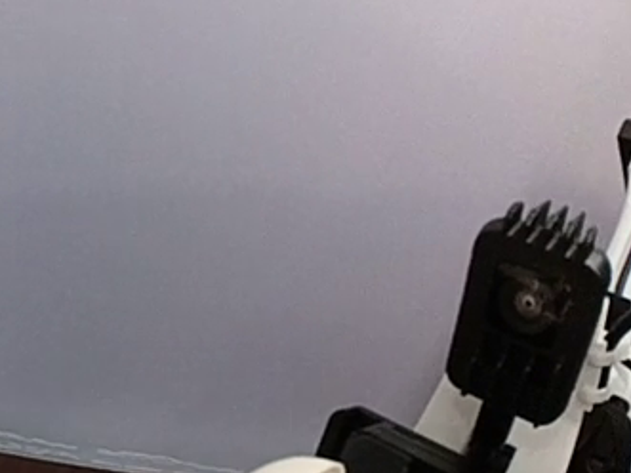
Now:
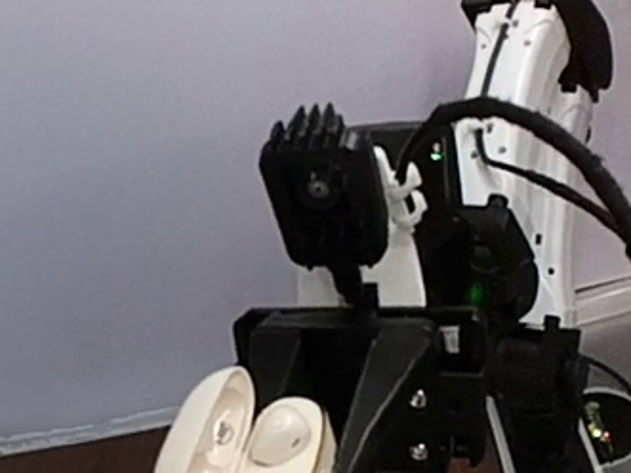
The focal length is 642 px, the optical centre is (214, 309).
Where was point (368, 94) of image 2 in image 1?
[487, 202]
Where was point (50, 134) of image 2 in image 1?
[139, 133]
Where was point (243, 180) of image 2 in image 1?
[326, 249]
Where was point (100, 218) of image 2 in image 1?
[161, 238]
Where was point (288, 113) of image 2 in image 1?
[399, 194]
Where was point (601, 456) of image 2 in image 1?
out of view
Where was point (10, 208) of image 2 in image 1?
[69, 196]
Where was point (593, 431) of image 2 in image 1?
out of view
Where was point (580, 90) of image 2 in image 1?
out of view
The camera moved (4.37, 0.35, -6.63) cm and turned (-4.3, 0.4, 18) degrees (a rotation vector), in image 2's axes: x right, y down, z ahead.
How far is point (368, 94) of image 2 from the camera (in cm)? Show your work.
Same point in image 1: (487, 202)
Lens distortion: too large to triangulate
Estimated depth ≈ 60.1 cm
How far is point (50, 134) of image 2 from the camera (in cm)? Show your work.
Same point in image 1: (139, 133)
Lens distortion: too large to triangulate
Estimated depth ≈ 67.1 cm
